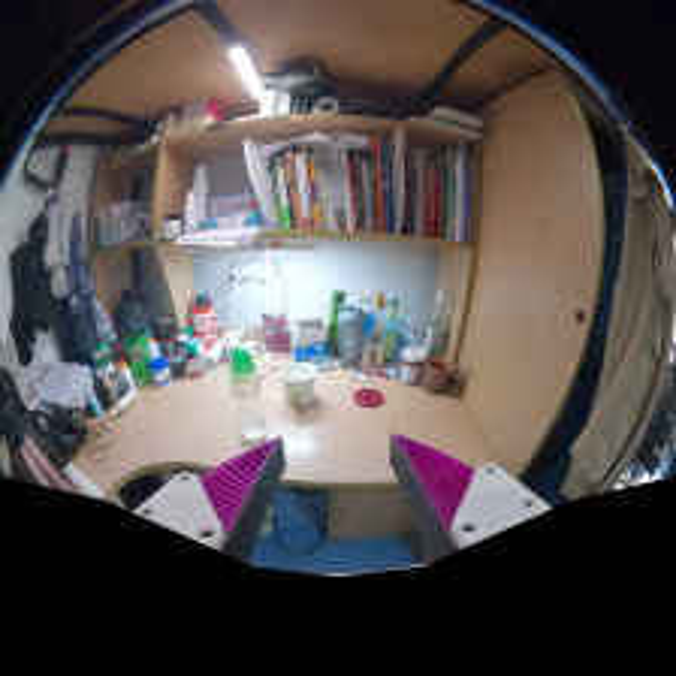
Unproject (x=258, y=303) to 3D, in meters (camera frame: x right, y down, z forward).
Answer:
(-0.356, -0.148, 1.131)

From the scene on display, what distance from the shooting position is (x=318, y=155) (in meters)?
0.620

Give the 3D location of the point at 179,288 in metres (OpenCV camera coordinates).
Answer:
(-0.592, -0.181, 0.846)

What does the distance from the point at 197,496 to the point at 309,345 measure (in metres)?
0.866

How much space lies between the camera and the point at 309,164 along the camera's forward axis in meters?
0.625

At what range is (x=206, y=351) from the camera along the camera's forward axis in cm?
92.1

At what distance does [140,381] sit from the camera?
0.697 metres

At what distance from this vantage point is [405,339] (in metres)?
0.946

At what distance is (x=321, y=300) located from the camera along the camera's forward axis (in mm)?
1134

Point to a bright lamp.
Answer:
(245, 67)

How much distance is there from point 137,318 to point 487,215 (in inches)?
49.35

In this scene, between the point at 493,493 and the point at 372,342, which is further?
the point at 372,342

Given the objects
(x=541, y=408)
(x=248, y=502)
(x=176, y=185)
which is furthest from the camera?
(x=176, y=185)

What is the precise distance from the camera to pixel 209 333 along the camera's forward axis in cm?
94.9

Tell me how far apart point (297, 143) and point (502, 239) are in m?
0.606

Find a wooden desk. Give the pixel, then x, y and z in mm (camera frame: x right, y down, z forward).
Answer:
[333, 433], at (-12, 241, 632)

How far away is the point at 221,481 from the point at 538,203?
657 mm

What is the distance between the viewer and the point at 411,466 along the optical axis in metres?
0.114

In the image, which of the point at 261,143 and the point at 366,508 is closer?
the point at 261,143
